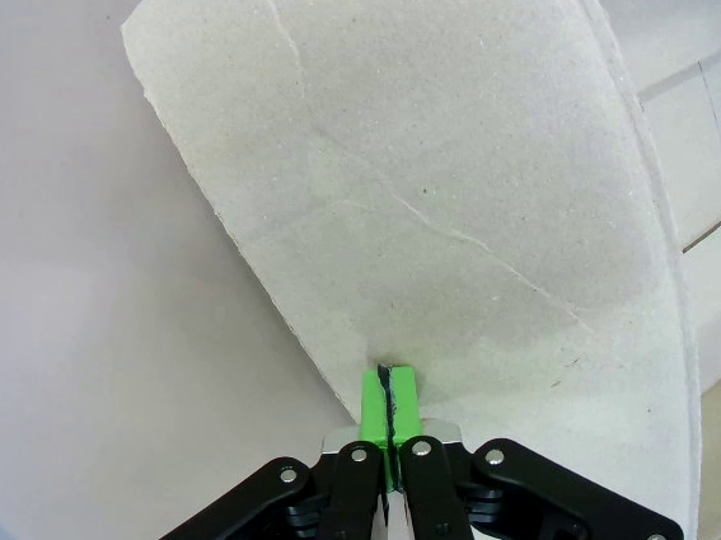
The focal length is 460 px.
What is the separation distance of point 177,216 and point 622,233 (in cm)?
17.3

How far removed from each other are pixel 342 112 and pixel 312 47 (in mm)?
20

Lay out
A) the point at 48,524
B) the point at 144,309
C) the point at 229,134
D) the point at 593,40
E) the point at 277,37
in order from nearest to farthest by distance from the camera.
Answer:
the point at 593,40, the point at 277,37, the point at 229,134, the point at 144,309, the point at 48,524

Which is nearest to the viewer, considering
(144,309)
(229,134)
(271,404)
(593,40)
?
(593,40)

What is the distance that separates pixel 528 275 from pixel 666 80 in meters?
0.160

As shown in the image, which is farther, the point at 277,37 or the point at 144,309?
the point at 144,309

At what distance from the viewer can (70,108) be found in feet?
0.563

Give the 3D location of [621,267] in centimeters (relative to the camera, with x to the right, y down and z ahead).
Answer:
(7.0, -0.1, 11.0)

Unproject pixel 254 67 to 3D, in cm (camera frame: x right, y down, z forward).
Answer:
(-3.1, -5.9, 12.3)

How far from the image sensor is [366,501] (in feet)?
0.278

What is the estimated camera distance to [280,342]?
21.8 centimetres

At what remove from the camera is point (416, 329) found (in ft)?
0.491

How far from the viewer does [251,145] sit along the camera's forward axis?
0.139 m

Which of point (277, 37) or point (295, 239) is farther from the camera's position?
point (295, 239)

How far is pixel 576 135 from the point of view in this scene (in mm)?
97

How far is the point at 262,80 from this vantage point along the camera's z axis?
0.124m

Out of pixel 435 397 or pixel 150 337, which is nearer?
pixel 435 397

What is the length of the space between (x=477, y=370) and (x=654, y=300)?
62 mm

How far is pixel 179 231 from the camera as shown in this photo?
196mm

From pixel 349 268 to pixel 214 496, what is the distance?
19.4 centimetres

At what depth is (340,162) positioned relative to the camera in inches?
5.06

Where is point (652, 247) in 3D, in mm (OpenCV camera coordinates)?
(76, -6, 103)

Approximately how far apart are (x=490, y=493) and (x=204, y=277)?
0.518ft
